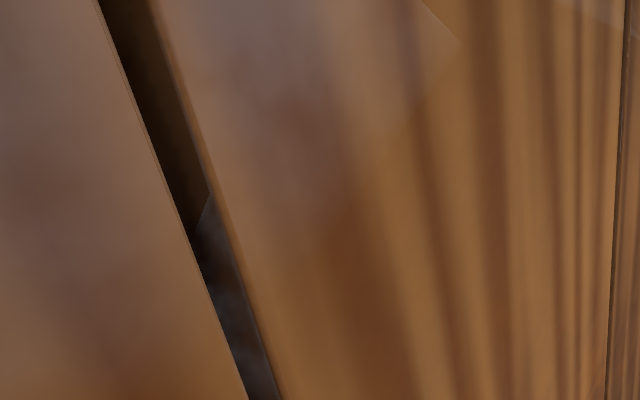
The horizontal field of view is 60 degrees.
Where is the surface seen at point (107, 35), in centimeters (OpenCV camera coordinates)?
(-3.3, -2.5, 8.5)

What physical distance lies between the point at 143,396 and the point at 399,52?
0.327 ft

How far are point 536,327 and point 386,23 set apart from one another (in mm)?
187

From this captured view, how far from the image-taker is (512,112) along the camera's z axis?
0.201 meters

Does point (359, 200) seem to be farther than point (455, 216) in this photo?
No

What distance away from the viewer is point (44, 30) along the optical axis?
0.078m

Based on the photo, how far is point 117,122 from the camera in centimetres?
8.8

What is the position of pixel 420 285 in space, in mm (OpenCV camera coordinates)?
(31, 27, 172)

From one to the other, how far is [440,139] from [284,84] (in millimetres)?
68

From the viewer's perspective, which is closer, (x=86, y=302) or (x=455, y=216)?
(x=86, y=302)

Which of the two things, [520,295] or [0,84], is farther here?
[520,295]

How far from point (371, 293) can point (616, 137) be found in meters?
0.229

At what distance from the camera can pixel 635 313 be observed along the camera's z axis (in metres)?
0.448

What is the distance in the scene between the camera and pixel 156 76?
0.325ft

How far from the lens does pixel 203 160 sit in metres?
0.103

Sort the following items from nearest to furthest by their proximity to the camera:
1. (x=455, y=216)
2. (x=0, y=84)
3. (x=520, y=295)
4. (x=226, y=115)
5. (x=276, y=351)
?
1. (x=0, y=84)
2. (x=226, y=115)
3. (x=276, y=351)
4. (x=455, y=216)
5. (x=520, y=295)

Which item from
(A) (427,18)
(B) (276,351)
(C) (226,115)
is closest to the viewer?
(C) (226,115)

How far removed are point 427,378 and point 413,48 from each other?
10.9cm

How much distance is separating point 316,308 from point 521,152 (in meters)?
0.120

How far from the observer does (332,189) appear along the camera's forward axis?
0.432 ft

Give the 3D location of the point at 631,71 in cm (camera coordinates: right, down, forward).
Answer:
(17.5, -7.2, 31.1)

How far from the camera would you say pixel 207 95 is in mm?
100

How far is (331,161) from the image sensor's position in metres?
0.130
